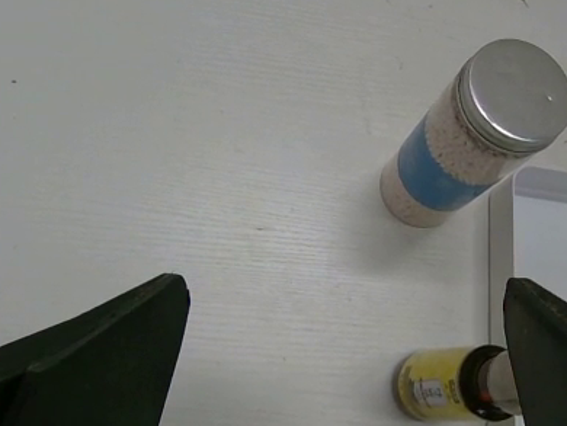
Input: Sideways move to line up with the blue jar seen at (476, 133), please. (in centimeters) Reply in plain English. It may not be in the frame, in which case answer None.
Output: 6.0cm right to line up with the blue jar seen at (476, 133).
